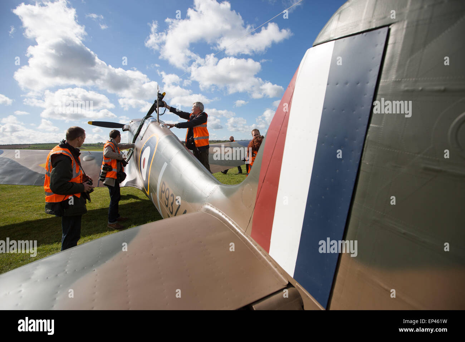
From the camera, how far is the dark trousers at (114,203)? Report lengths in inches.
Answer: 180.6 in
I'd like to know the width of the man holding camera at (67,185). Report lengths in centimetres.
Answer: 57.7 cm
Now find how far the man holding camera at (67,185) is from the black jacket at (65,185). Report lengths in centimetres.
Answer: 1.7 cm
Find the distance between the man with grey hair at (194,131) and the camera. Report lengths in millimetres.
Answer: 4713 mm
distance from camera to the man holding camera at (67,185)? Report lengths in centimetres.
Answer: 281.0 cm
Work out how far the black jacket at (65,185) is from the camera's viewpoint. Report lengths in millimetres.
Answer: 2803 mm
